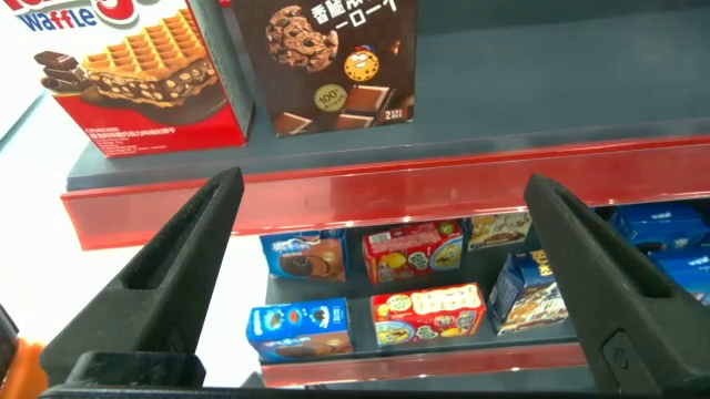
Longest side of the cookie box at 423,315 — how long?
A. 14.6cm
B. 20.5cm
A. 14.6cm

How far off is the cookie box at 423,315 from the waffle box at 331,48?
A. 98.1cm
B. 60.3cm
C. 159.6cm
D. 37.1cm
D. 37.1cm

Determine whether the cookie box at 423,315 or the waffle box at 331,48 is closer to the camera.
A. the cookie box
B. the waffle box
B. the waffle box

